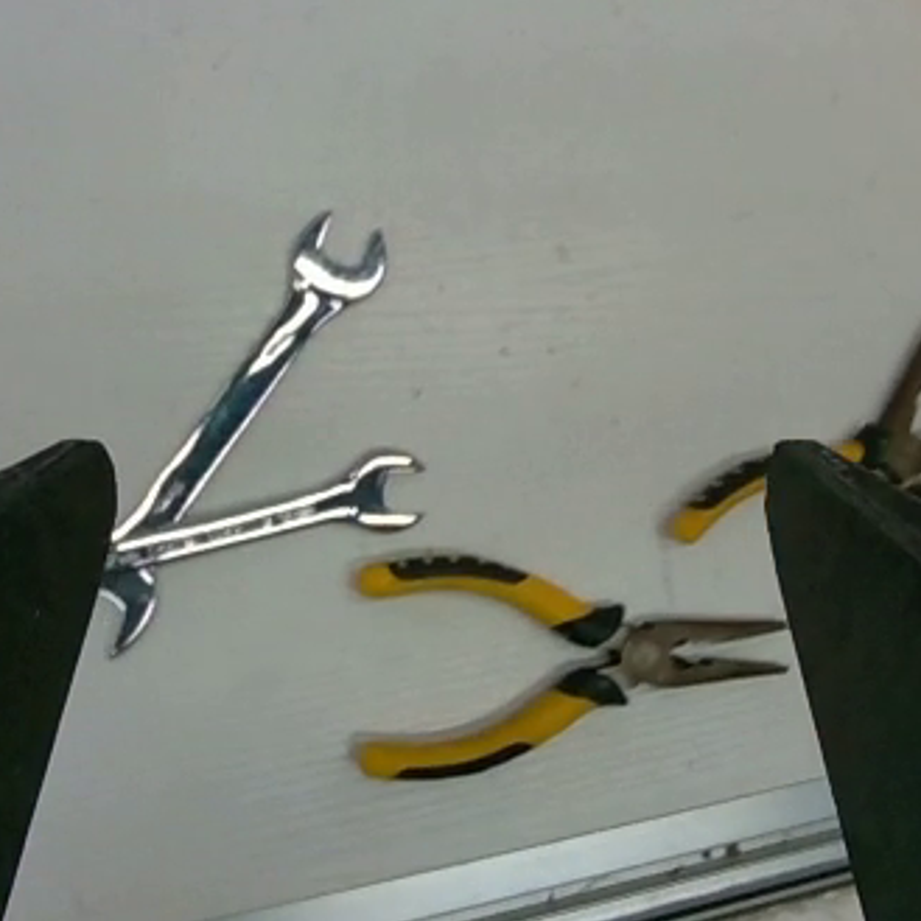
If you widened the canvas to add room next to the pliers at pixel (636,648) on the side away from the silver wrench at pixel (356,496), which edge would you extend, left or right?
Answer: right
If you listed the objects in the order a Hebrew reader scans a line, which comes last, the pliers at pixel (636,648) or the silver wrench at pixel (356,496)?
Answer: the silver wrench
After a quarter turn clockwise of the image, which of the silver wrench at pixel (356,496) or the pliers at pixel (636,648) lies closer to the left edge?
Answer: the pliers
